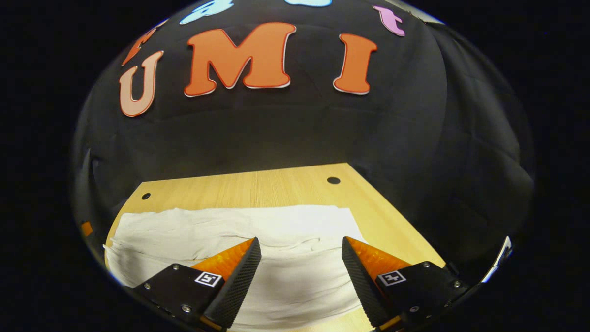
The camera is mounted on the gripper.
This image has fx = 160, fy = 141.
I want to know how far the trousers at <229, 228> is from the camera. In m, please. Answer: Looks like 0.340 meters.
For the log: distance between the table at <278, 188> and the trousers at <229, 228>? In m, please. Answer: Roughly 0.240 meters.
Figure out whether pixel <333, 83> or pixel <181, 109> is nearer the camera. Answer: Pixel <181, 109> is nearer the lens.
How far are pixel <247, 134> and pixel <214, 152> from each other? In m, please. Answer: They're about 0.152 meters apart.
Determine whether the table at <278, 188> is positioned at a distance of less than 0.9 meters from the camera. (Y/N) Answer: Y.
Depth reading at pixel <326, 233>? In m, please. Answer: Its depth is about 0.345 meters.
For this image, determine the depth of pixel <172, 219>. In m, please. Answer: Depth: 0.338 meters.
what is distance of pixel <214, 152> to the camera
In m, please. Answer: The depth is 0.542 meters.
